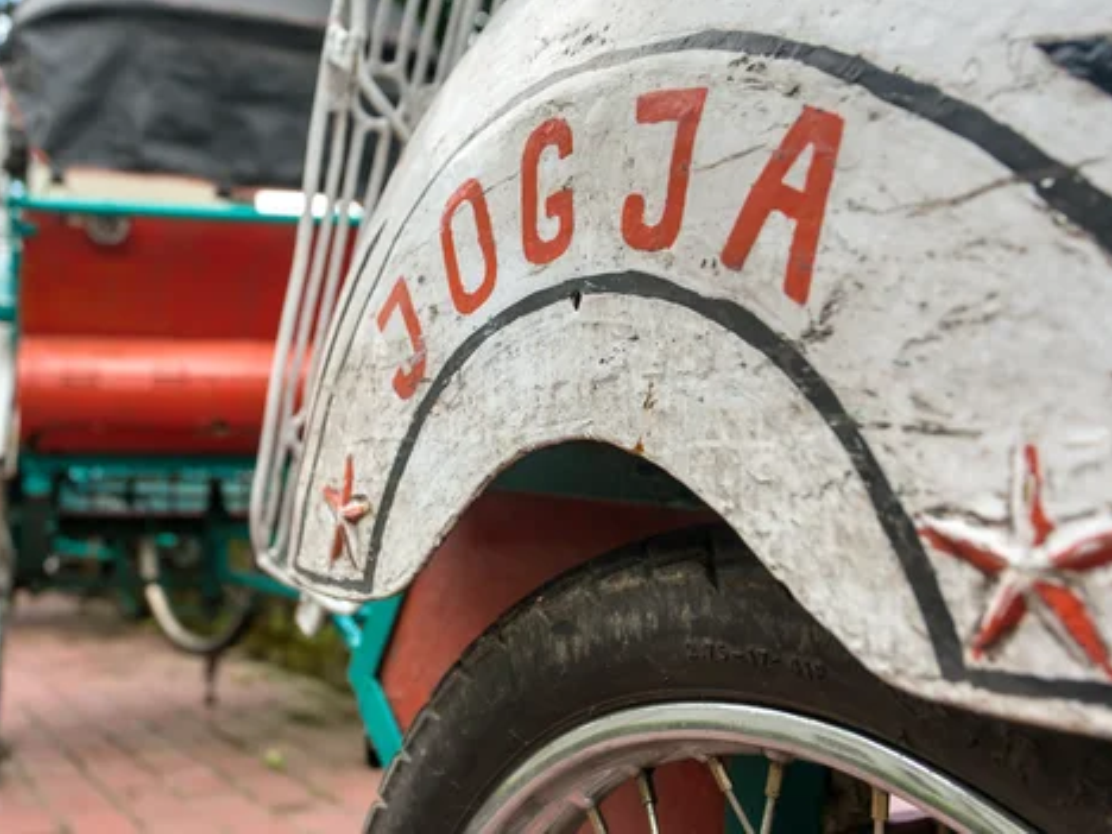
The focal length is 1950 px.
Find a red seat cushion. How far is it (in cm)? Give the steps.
Position in the image: (141, 395)
Opposite edges: (17, 390), (264, 395)
Size in pixels = √((264 − 17)² + (395 − 390)²) = 247 px
Actual size ≈ 48.0 cm
Depth = focal length × actual size / size in pixels = 1950 × 48.0 / 247 = 378.9 cm
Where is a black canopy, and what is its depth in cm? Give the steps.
Position in the image: (167, 67)
Opposite edges: (1, 51), (314, 81)
Size in pixels = √((314 − 1)² + (81 − 51)²) = 314 px
Actual size ≈ 69.0 cm
Depth = focal length × actual size / size in pixels = 1950 × 69.0 / 314 = 428.5 cm
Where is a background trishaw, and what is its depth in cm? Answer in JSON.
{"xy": [131, 295], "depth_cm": 382.9}
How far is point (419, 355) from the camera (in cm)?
211.0
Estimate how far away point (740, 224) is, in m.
1.93
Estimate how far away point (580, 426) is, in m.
2.00
